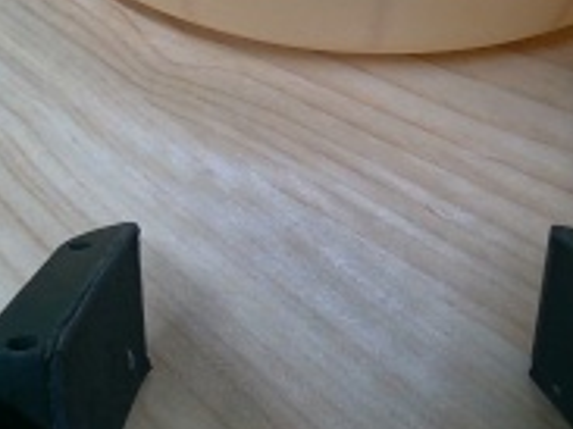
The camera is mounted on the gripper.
For the spot at pixel (14, 70) versus the spot at pixel (521, 327), closer to the camera is the spot at pixel (521, 327).
For the spot at pixel (555, 20) versus the spot at pixel (455, 386), closer to the camera is the spot at pixel (455, 386).
For the spot at pixel (396, 201) versus the spot at pixel (79, 32), closer to the camera is the spot at pixel (396, 201).
The distance from the camera to the spot at pixel (76, 151) comes out to 12.6 centimeters.
The distance from the spot at pixel (14, 70) to the spot at pixel (396, 201) is 8.0 centimeters.
